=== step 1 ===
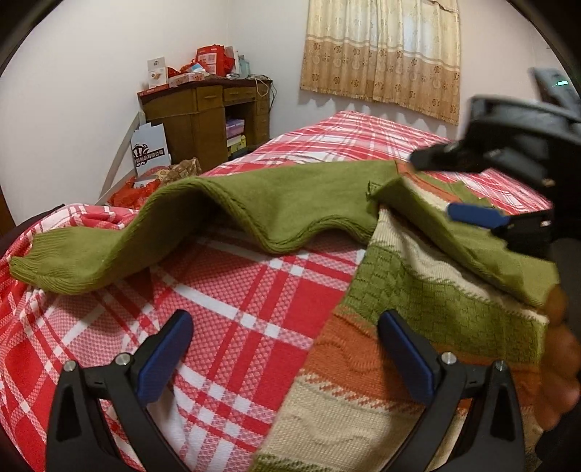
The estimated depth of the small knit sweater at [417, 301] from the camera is 11.6 centimeters.
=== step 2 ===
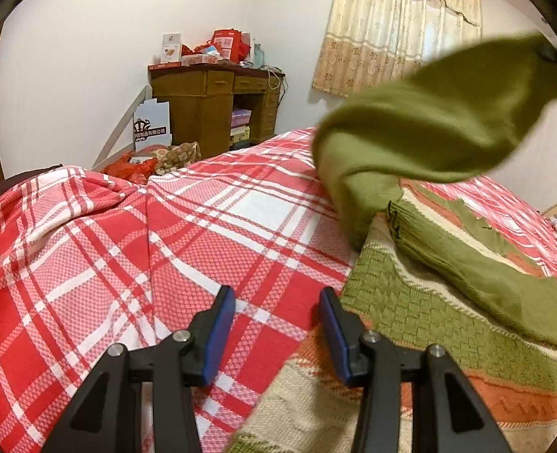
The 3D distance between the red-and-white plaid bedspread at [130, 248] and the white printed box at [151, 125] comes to 165.1 centimeters.
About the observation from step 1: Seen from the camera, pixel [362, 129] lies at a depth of 58.6 centimeters.
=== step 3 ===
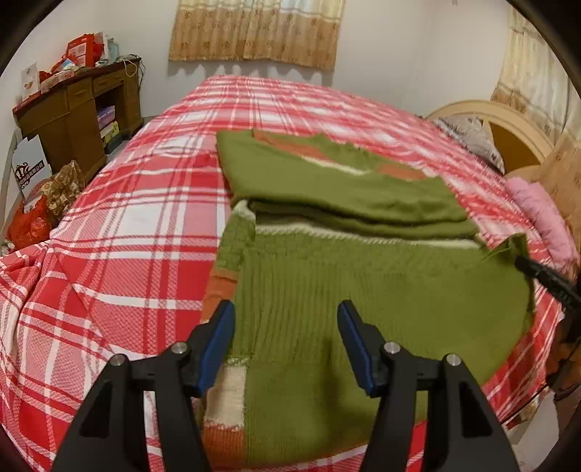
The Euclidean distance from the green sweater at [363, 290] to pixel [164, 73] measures 241.2 centimeters.
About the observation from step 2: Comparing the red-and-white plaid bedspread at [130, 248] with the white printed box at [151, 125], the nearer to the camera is the red-and-white plaid bedspread.
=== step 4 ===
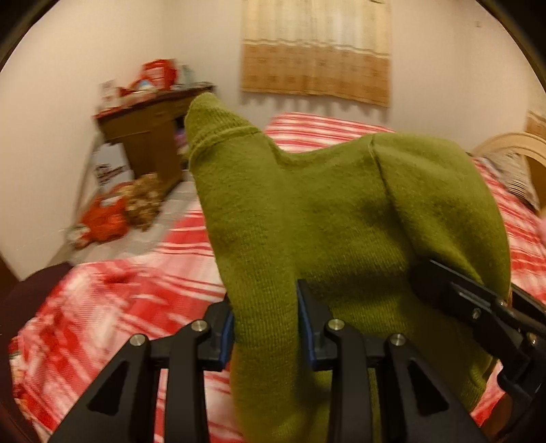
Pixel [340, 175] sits 12.2 centimeters from the camera.
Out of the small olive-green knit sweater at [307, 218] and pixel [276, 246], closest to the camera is pixel [276, 246].
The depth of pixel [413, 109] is 154.7 centimeters.
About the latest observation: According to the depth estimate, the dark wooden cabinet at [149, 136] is 118.8 centimeters from the camera.
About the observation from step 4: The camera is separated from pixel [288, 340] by 8.6 centimeters.
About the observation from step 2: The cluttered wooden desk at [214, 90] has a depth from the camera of 126.7 centimeters.
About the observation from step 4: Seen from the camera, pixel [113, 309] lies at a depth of 21.6 centimeters.
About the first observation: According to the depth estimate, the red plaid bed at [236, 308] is 11.5 centimeters from the camera.
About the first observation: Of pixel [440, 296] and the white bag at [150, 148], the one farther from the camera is the white bag at [150, 148].
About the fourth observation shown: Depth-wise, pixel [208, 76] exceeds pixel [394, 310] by 169.3 centimeters.
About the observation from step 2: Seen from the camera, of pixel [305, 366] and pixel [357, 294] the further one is pixel [357, 294].
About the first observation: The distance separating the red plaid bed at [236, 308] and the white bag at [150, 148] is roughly 170.3 centimeters.
